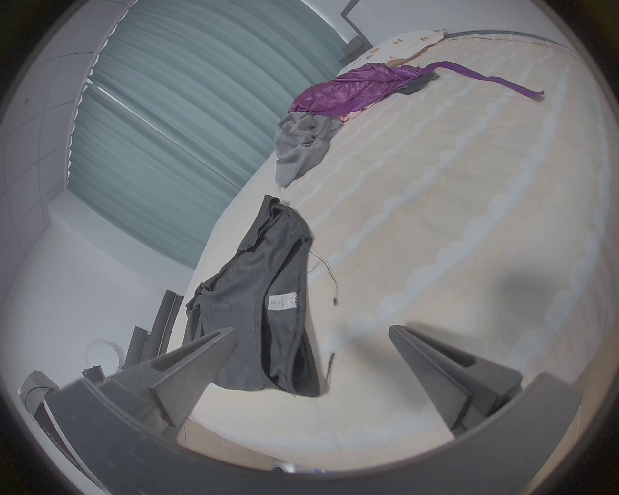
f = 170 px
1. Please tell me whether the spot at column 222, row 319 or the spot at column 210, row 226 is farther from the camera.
spot at column 210, row 226
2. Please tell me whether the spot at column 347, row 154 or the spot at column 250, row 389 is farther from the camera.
spot at column 347, row 154
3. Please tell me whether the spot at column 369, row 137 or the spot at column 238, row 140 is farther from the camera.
spot at column 238, row 140
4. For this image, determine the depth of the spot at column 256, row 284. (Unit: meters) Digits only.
0.256
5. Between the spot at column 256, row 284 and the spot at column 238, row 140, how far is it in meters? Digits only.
1.575
